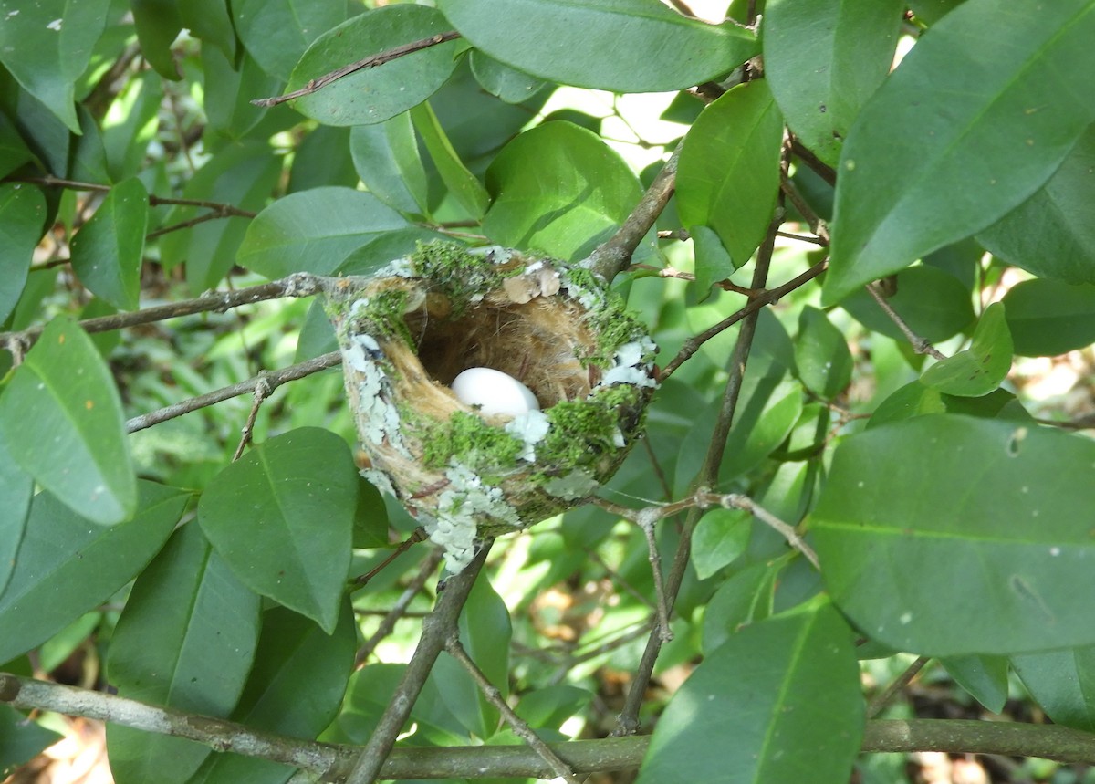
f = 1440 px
<question>need distance the thin twig near (235, 391) to the point at (695, 214)
a. 0.031m
b. 0.143m
c. 0.066m</question>
<answer>c.</answer>
<question>The thin twig near (235, 391): how much farther than the point at (997, 449)?
a. 0.034m
b. 0.018m
c. 0.009m
d. 0.064m</question>
<answer>a.</answer>
<question>Could you estimate how far the green leaf near (288, 519) is from the camera?
a. 0.177m
b. 0.111m
c. 0.069m</question>
<answer>a.</answer>
<question>Say how far the white egg near (494, 392) is from the green leaf near (288, 519).
a. 0.029m
b. 0.055m</question>
<answer>b.</answer>
<question>How far off is the white egg from whoever took this picture?
a. 0.070m
b. 0.224m
c. 0.039m
d. 0.126m</question>
<answer>b.</answer>
<question>What's the camera's distance to the point at (695, 214)?
a. 0.196m
b. 0.360m</question>
<answer>a.</answer>
<question>How far do you reckon the point at (578, 66) is from the point at (997, 449)?
a. 0.032m
b. 0.147m
c. 0.069m
d. 0.015m</question>
<answer>c.</answer>
<question>At what distance from the camera does the point at (578, 66) appear?
a. 0.176m
b. 0.092m</question>
<answer>a.</answer>
